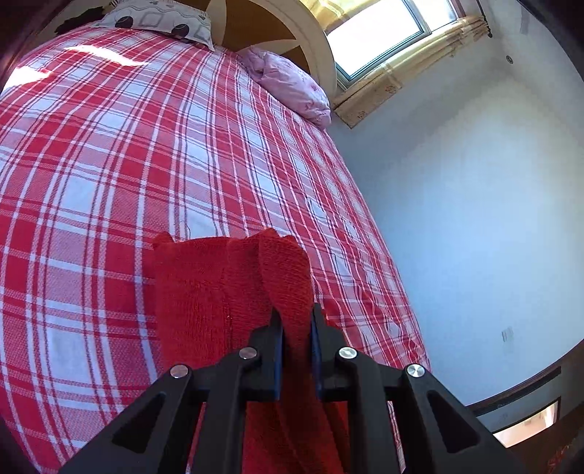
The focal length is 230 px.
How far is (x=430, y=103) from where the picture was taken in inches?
59.90

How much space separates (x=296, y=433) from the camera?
89 mm

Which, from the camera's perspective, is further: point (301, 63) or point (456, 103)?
point (456, 103)

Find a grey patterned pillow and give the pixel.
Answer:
(160, 18)

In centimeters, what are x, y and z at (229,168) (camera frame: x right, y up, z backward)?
(-12.0, 15.3, -38.3)

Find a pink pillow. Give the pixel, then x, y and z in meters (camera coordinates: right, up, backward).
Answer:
(292, 87), at (-0.011, 0.803, -0.886)

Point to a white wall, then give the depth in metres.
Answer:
(474, 218), 1.250 metres

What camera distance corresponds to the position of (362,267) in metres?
0.592

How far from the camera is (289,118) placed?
83.1 centimetres

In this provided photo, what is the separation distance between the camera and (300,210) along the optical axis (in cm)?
50.0

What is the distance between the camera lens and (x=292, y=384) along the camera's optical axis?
0.097 metres

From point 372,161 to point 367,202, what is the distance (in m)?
0.432

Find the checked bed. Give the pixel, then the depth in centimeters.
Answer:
(127, 153), 22.2 centimeters

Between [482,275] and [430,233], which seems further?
[430,233]

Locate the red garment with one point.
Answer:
[226,291]

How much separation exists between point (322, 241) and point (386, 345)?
0.993 ft

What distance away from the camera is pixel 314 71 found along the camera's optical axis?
116.7cm

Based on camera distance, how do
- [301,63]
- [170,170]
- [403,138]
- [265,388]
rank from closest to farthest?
[265,388] → [170,170] → [301,63] → [403,138]

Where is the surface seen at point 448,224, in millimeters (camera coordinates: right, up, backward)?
(1157, 200, -1395)

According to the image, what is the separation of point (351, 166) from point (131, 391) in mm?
2315

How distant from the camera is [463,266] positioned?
4.140ft

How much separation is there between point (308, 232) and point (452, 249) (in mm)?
1422
